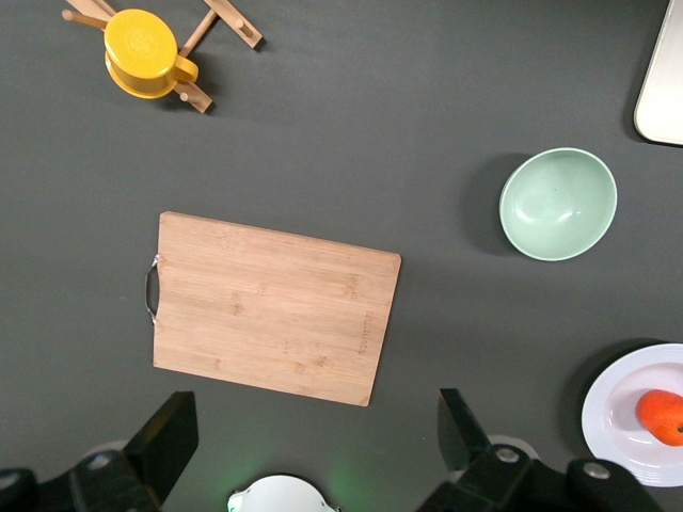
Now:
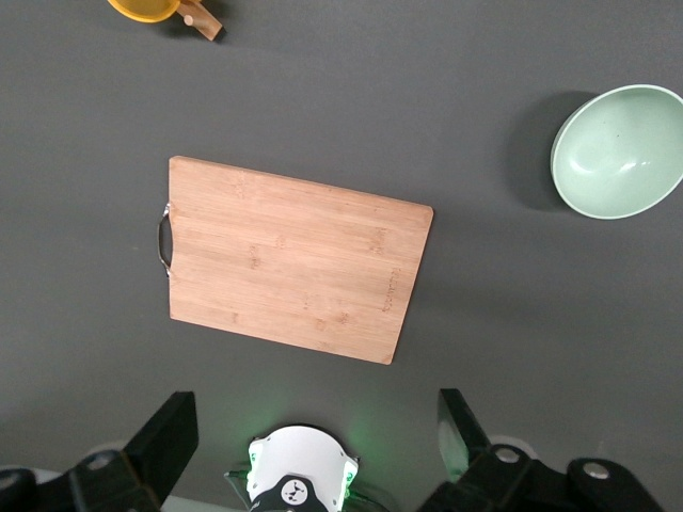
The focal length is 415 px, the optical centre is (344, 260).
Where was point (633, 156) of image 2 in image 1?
[569, 206]
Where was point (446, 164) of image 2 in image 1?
[410, 216]
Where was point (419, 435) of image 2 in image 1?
[399, 480]
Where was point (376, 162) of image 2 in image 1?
[348, 215]
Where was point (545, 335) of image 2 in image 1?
[511, 372]
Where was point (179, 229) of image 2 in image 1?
[166, 279]
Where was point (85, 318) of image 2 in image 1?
[68, 369]
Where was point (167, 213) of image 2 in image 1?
[155, 264]
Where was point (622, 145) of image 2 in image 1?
[559, 197]
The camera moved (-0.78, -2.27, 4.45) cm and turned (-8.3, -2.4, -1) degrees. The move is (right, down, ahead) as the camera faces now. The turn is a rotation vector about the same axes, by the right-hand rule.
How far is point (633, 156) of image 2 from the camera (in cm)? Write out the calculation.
Same point in image 1: (569, 206)
Lens distortion: small
Corrected for the turn = (569, 206) rotated by (8.3, 2.4, 1) degrees = (601, 145)
Shift in x = 601 - 633 = -32 px
Pixels from centre = 601 - 344 = 257 px
Depth = (focal length * move right - pixels from centre * move ahead) / shift = (415 * (-0.78) - 257 * 4.45) / (-32) = (-323.7 - 1143.65) / (-32) = -1467.35 / (-32) = 45.9 cm
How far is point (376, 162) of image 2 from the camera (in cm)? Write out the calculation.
Same point in image 1: (348, 215)
Lens distortion: small
Corrected for the turn = (348, 215) rotated by (8.3, 2.4, 1) degrees = (367, 153)
Shift in x = 367 - 376 = -9 px, too small to triangulate
Depth: about 49.7 cm
